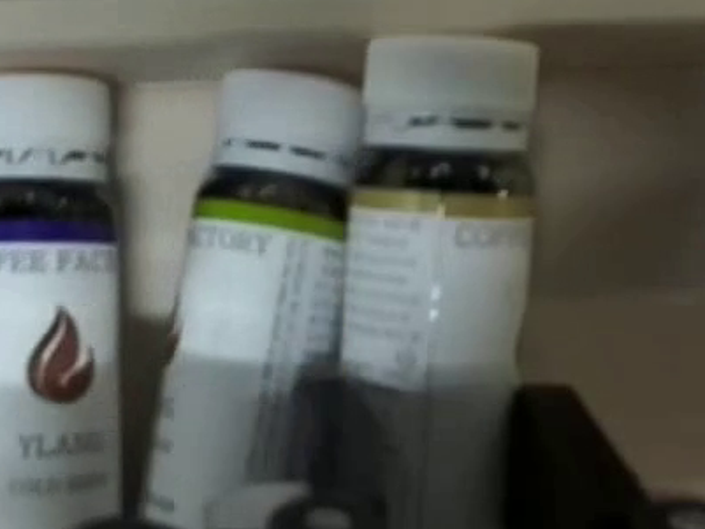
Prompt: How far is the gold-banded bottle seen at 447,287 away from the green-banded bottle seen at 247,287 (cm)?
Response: about 2.7 cm

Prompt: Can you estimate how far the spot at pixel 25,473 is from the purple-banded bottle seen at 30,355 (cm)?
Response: about 1.6 cm

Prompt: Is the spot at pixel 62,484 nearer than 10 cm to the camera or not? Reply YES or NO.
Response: NO

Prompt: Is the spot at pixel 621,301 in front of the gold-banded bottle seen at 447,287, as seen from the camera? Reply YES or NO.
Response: NO

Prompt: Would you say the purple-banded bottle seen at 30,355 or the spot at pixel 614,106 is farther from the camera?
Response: the spot at pixel 614,106

